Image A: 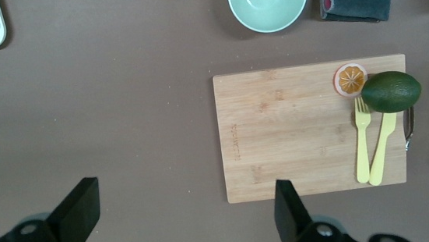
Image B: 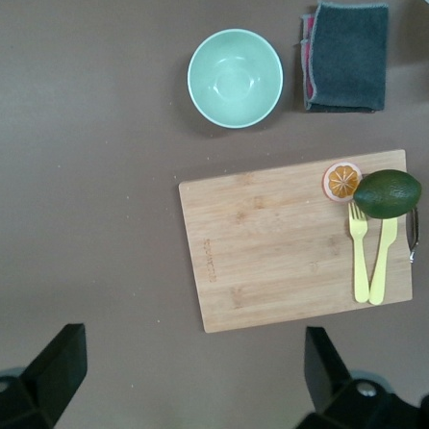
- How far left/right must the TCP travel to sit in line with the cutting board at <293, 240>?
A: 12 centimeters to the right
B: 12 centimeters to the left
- A
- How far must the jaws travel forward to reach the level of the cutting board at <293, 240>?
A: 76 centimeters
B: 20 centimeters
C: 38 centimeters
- C
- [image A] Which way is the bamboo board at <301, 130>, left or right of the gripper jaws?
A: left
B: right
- B
